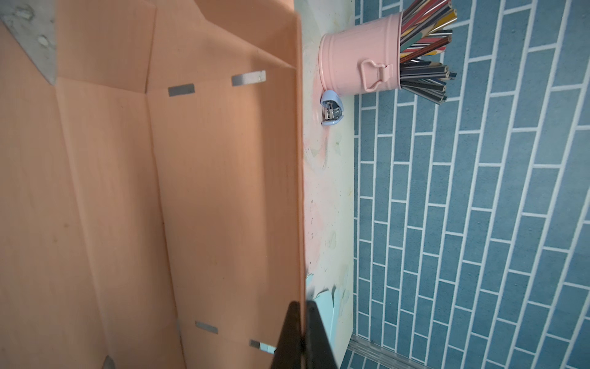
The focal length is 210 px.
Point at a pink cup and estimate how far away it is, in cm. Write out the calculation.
Position in the image: (359, 53)
Edge pixels: (318, 62), (399, 50)
Apparent size = √((399 − 318)² + (62 − 50)²) = 82 px
Physical size ≈ 11.5 cm
Depth = focal length × physical size ÷ apparent size = 210 × 11.5 ÷ 82 = 29.5 cm
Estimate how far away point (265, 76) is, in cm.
10.0
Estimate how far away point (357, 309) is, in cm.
70.1
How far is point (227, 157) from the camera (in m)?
0.120
